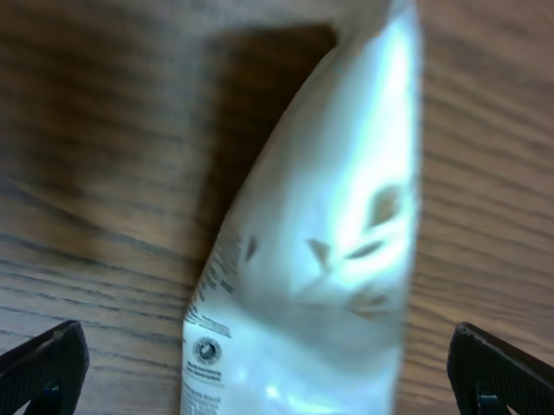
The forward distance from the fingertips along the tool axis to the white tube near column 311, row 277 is 0.009 m.
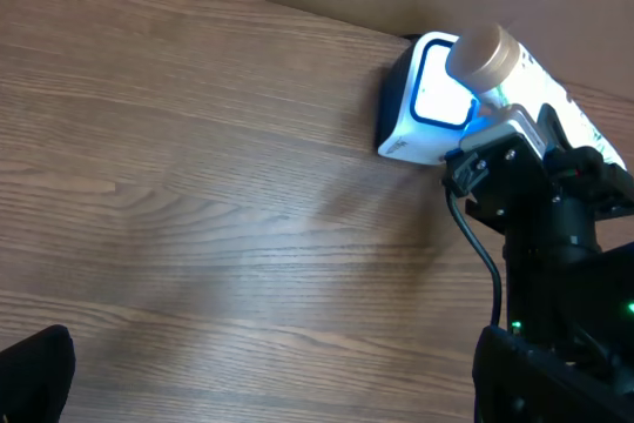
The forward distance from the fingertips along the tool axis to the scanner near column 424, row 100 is 0.338 m.
